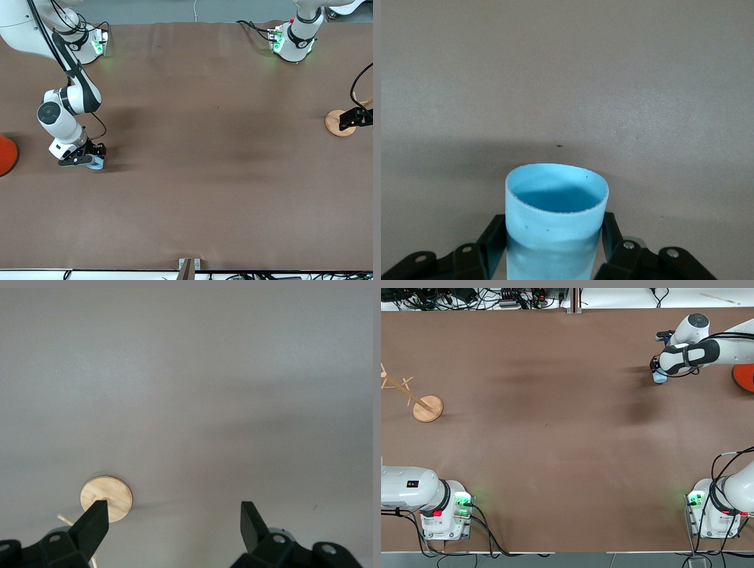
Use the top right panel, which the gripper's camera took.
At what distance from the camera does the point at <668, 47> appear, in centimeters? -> 18.2 centimeters.
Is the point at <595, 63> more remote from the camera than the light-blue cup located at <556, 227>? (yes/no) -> Yes.
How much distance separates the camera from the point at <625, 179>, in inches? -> 7.3 inches.
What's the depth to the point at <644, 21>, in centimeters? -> 18.2 centimeters.
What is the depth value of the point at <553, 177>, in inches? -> 7.1 inches.
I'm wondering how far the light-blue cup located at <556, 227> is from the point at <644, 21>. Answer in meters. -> 0.171 meters.
